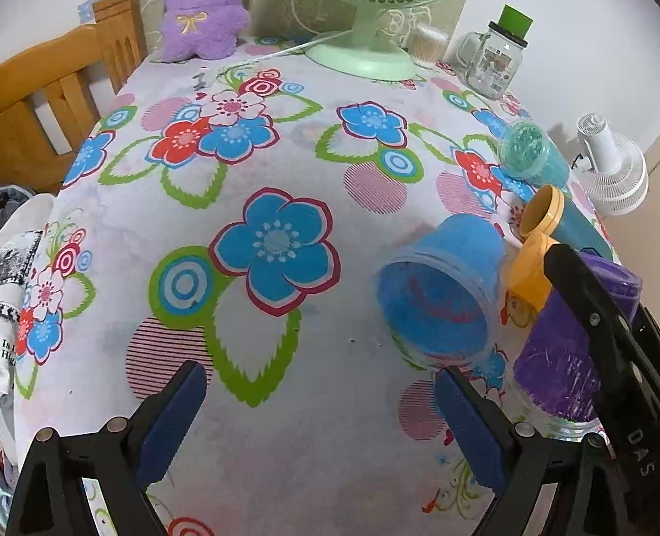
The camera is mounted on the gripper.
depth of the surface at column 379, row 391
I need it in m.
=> I'd estimate 0.159 m.
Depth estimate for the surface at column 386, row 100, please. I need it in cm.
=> The camera is 31.1 cm from the surface at column 386, row 100.
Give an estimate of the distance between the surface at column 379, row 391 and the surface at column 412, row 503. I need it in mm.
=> I get 78 mm.
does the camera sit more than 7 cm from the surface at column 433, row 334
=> yes
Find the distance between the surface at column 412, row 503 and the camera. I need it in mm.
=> 128 mm, roughly.
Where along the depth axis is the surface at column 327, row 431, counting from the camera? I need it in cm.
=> Maybe 14.4 cm.
